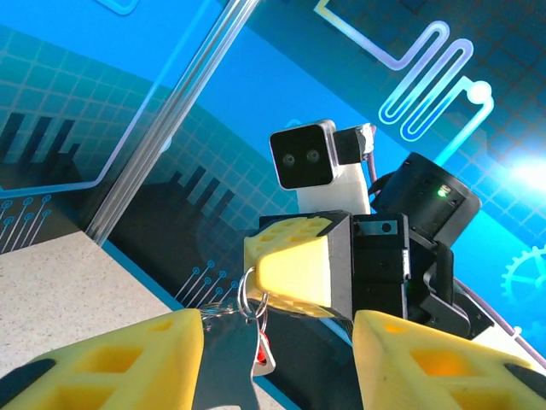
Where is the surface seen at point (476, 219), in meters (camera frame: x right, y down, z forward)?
(0.394, 0.028, 0.638)

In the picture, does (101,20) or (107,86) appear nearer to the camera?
(101,20)

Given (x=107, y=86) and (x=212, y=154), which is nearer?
(x=107, y=86)

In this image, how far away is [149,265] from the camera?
82.4 cm

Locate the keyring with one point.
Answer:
[229,363]

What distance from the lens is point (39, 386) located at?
0.057 m

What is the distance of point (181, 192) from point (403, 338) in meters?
0.742

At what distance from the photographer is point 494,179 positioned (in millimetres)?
620

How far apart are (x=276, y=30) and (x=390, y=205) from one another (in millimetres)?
534

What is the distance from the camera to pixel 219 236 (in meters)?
0.768

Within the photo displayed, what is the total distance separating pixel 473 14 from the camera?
58.4 cm

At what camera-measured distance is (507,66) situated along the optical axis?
1.921ft

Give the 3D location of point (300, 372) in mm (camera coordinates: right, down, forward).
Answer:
(65, 393, 772)

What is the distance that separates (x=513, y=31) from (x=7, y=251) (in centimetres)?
99.6

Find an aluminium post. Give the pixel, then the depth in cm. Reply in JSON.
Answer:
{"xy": [171, 128], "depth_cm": 73.4}

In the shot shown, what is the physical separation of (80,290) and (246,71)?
55.3 centimetres

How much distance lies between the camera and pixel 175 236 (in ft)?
2.608

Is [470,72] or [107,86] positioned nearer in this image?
[107,86]

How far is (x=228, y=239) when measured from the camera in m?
0.765

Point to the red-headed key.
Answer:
(262, 346)
